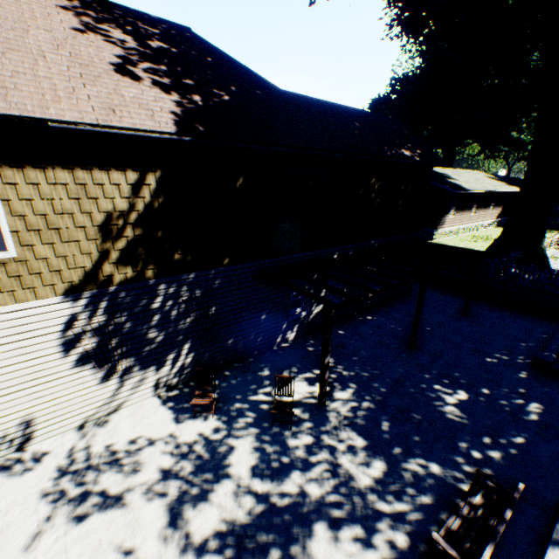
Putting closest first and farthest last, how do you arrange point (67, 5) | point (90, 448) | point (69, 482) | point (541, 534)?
point (541, 534)
point (69, 482)
point (90, 448)
point (67, 5)

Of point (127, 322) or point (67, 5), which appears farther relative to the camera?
point (67, 5)

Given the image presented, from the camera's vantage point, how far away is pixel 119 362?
23.8 feet

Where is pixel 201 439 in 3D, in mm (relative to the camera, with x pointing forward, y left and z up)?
(6789, 1899, -3893)

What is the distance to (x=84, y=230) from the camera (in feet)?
19.9

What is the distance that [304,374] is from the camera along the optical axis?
30.0ft

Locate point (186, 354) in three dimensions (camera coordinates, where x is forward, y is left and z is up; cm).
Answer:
(841, 280, -225)

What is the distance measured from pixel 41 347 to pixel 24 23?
7492 mm

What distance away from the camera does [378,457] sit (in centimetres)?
641

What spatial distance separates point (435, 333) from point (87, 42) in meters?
14.9

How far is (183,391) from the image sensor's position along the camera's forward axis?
833cm

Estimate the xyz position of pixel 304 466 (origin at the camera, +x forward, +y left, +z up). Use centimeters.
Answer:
(618, -55, -414)

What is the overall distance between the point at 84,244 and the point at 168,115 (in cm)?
357

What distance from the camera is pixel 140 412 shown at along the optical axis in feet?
24.8

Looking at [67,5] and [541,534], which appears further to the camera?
[67,5]

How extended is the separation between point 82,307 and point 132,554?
4814 mm

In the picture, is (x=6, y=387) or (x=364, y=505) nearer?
(x=364, y=505)

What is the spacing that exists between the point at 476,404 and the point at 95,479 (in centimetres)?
973

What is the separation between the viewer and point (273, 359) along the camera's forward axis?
32.5ft

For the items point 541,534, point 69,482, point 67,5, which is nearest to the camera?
point 541,534

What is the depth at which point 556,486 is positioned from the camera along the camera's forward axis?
5848 mm

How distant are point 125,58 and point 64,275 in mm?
5977

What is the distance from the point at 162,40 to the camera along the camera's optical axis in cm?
899
